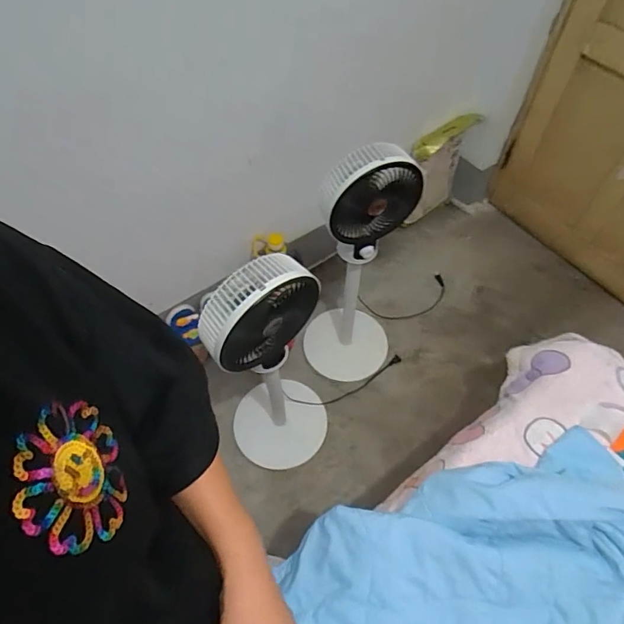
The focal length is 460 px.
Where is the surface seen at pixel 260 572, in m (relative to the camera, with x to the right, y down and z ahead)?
(-0.042, 0.215, 0.382)

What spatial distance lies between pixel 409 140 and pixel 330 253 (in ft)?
1.726

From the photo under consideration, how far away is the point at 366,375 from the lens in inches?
62.32

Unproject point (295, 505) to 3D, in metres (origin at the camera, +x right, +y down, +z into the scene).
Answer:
(-0.048, 0.567, 1.353)

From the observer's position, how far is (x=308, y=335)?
161.3cm

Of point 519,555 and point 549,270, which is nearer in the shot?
point 519,555

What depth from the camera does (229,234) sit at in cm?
157.0

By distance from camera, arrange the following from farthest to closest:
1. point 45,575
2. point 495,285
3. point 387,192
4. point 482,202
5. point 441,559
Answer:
point 482,202 > point 495,285 > point 387,192 > point 441,559 > point 45,575

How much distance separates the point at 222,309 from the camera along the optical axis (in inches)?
30.26

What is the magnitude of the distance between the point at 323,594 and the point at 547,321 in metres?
1.293

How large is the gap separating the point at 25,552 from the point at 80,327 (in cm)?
12.1

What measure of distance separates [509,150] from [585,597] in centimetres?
168.5

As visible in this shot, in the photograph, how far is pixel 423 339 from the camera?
1.692m

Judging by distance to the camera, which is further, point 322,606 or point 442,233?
point 442,233

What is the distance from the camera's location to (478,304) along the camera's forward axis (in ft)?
5.755

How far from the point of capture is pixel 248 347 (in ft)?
2.751

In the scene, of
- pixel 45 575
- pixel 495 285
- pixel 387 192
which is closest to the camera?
pixel 45 575

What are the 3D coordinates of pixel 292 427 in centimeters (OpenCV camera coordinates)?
(-6.0, 36.1, 145.2)

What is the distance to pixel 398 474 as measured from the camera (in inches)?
54.94

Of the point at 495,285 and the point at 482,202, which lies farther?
the point at 482,202

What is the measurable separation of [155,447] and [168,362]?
68 millimetres

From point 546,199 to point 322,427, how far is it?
4.360ft

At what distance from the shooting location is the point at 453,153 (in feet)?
6.220
